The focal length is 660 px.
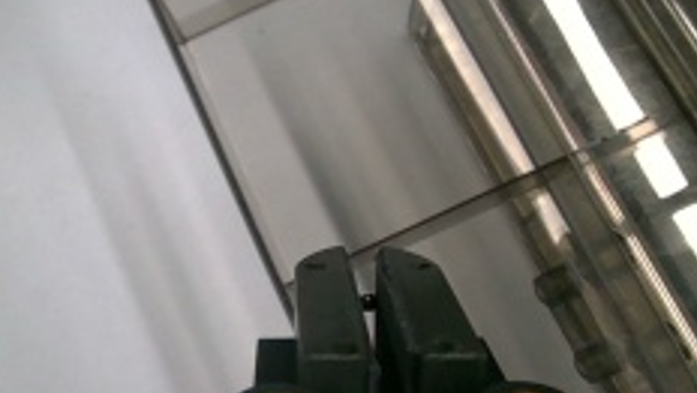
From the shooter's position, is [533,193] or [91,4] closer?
[533,193]

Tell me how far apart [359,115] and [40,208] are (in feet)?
0.386

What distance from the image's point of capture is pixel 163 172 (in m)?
0.229

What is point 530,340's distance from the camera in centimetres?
21.7

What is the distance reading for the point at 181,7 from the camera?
0.247 meters

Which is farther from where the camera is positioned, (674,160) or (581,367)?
(581,367)

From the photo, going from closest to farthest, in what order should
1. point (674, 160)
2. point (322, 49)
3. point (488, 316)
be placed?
point (674, 160)
point (488, 316)
point (322, 49)

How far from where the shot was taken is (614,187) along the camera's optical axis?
6.40 inches

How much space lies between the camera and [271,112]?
0.237m

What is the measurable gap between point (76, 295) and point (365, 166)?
109 millimetres

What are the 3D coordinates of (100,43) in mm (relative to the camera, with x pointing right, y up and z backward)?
(-93, 57, -243)

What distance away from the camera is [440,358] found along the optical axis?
72mm

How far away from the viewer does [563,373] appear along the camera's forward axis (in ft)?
0.701

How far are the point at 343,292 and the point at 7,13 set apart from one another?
220 mm

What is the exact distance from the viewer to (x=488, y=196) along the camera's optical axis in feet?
0.754

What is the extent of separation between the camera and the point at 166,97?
0.779 ft

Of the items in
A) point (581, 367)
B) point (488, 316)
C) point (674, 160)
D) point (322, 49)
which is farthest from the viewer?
point (322, 49)

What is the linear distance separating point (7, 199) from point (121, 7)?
0.083m

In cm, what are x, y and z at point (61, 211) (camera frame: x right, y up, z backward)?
(-10.1, -0.5, -22.4)

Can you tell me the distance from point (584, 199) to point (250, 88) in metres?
0.123

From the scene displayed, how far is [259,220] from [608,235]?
111mm

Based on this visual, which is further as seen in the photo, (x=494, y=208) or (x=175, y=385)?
(x=494, y=208)

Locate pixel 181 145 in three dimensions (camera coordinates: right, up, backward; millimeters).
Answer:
(-60, 18, -232)
